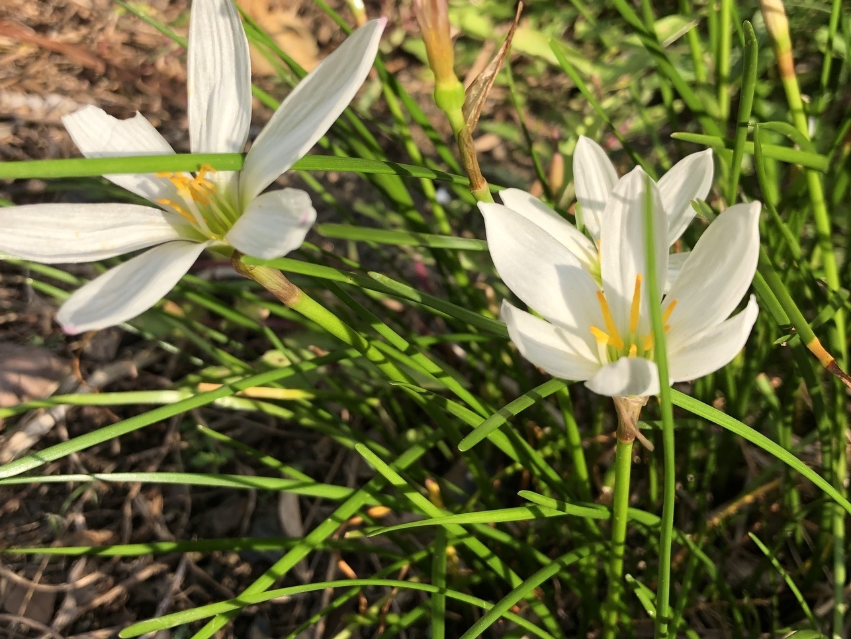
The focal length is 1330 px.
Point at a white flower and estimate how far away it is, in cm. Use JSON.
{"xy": [198, 193], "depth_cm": 21.6}
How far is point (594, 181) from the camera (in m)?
0.220
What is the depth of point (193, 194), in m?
0.215
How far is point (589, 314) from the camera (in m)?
0.208
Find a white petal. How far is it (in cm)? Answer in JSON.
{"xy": [71, 230], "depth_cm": 20.7}
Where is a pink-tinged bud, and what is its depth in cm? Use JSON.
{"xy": [437, 40], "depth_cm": 22.1}
